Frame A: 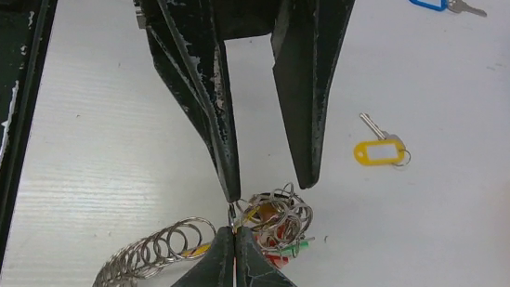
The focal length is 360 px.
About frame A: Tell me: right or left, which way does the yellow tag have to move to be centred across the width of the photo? Left.
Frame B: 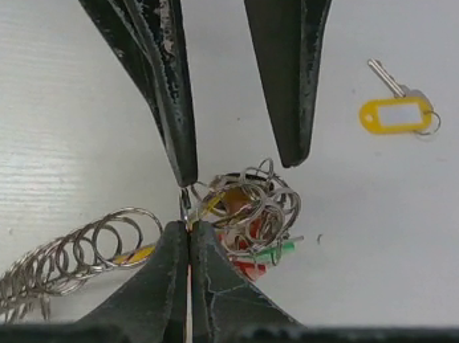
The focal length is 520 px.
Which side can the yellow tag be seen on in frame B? Right.
